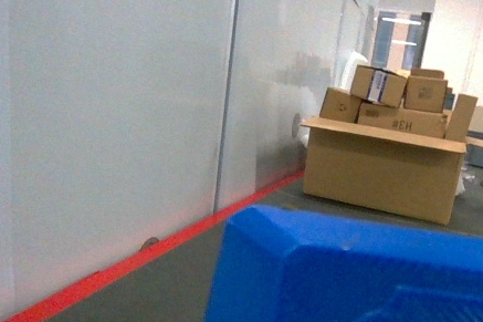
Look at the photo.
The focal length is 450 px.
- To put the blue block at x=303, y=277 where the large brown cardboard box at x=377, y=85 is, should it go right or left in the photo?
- right
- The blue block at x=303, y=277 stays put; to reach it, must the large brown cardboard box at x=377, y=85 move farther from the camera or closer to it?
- closer
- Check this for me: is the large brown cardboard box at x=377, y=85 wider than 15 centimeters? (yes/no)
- no
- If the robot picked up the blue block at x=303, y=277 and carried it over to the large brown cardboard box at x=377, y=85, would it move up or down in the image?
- up
